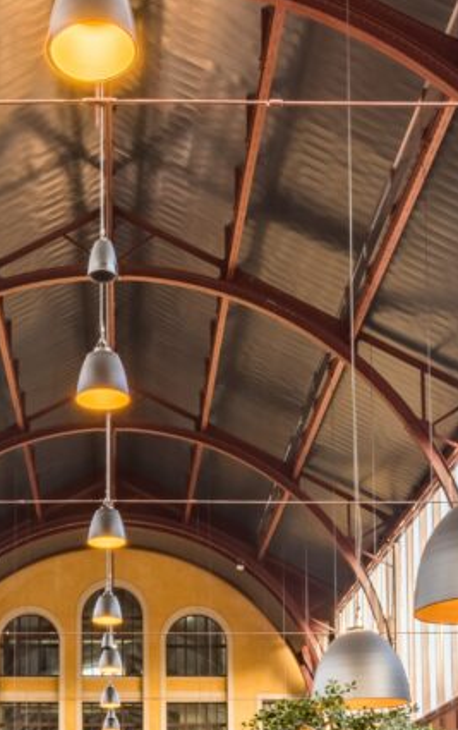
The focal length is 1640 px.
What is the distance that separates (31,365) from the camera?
26.3m

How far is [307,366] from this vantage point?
23.7 metres

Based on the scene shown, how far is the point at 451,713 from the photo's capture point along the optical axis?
23318mm

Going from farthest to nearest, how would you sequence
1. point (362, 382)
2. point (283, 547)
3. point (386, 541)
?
1. point (283, 547)
2. point (386, 541)
3. point (362, 382)

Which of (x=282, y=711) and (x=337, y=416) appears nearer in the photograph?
(x=282, y=711)

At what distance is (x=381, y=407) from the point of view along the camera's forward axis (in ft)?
76.7

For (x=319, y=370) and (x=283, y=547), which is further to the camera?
(x=283, y=547)

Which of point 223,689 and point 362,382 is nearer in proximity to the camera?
point 362,382

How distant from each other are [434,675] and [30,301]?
8360mm

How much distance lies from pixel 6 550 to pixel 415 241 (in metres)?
18.4

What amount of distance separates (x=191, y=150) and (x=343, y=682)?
32.9 ft

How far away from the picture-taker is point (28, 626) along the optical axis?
118 ft

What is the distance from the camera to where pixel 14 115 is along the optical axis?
59.1ft

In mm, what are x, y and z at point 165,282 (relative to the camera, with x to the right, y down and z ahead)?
(-815, -1047, 21123)

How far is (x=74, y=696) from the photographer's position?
35.7 metres

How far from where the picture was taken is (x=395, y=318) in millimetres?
19975

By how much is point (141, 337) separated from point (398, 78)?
1142 centimetres

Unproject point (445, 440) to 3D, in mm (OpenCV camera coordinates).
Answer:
(2831, 1002, 21844)

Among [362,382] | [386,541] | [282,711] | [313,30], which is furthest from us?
[386,541]

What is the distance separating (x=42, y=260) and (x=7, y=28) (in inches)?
239

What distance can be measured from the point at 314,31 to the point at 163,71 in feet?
9.78

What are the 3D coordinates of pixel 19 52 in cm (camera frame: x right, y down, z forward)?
(-216, -321, 1708)

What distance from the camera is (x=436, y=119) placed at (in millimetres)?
14742
